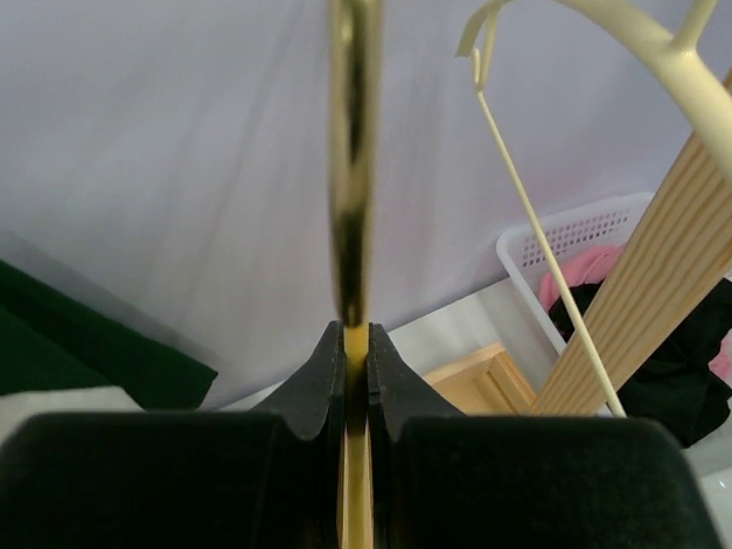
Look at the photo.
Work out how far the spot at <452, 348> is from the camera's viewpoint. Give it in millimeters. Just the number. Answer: 622
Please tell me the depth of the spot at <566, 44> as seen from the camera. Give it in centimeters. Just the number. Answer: 41
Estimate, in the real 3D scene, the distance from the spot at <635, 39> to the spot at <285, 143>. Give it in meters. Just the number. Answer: 0.26
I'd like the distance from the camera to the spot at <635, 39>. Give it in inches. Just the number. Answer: 5
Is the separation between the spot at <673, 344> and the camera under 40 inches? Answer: yes
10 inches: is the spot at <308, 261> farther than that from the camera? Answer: yes
